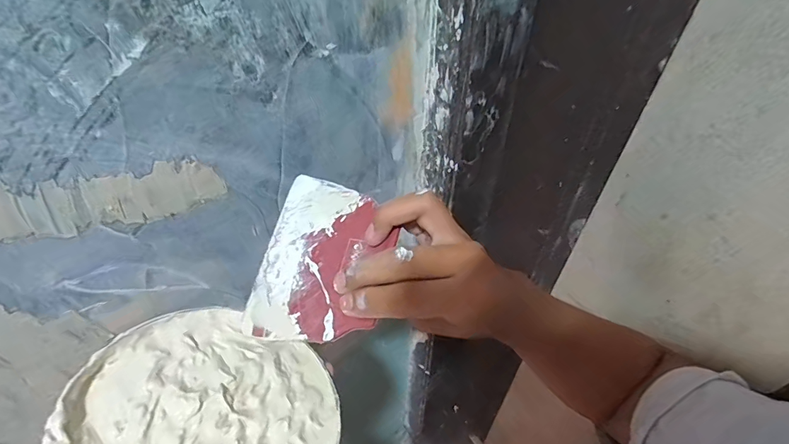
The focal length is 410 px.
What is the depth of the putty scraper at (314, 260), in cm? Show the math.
Endpoints: (339, 184), (299, 339)
Real size ~ 11.2 cm
Size in the image = sqrt((339 - 299)**2 + (339 - 184)**2) = 160 px
Depth = focal length * real size / size in the image = 410 * 11.2 / 160 = 28.7 cm
